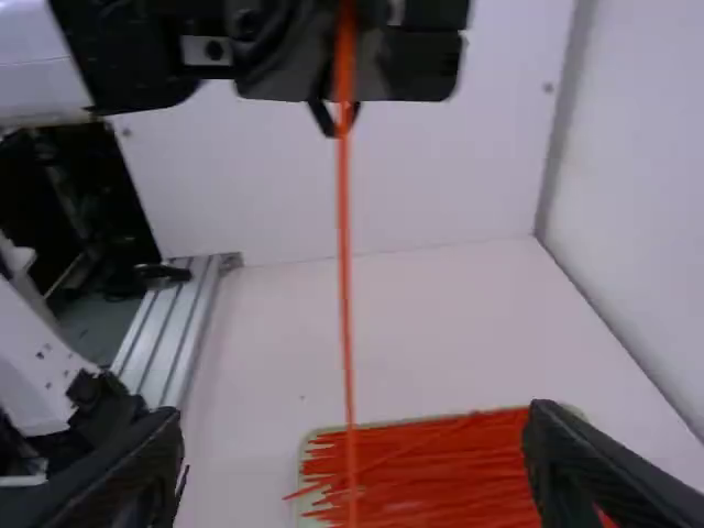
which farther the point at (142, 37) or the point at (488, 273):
point at (488, 273)
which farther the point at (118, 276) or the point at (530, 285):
point at (118, 276)
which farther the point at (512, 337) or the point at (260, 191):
point at (260, 191)
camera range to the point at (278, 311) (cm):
77.9
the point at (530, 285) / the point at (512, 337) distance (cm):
14.8
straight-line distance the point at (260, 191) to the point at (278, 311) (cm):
22.7
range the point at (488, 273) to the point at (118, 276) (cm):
183.1
